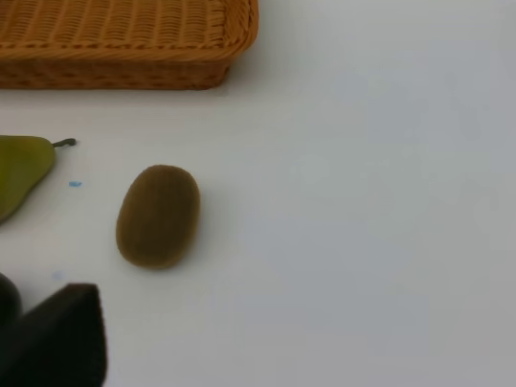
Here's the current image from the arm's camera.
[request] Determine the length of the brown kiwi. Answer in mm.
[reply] 78
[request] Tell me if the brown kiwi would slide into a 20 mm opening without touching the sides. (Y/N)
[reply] N.
